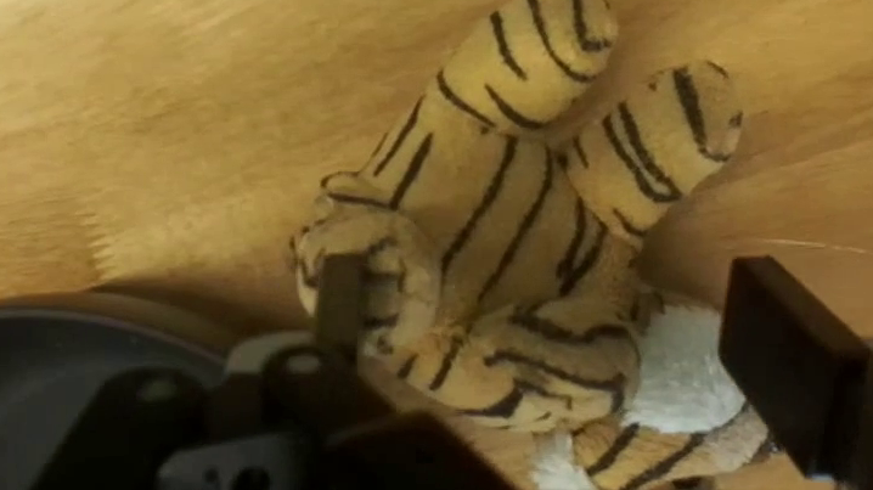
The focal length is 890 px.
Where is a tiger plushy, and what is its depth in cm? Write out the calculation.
Pixel: (493, 214)
Endpoints: (469, 416), (727, 75)
Span in pixels = sqrt((727 - 469)^2 + (416 - 75)^2) = 428 px
Actual span: about 9.1 cm
Depth = focal length * actual span / span in pixels = 890 * 9.1 / 428 = 18.9 cm
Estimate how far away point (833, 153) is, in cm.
24.2
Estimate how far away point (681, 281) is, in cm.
25.0
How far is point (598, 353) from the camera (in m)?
0.173
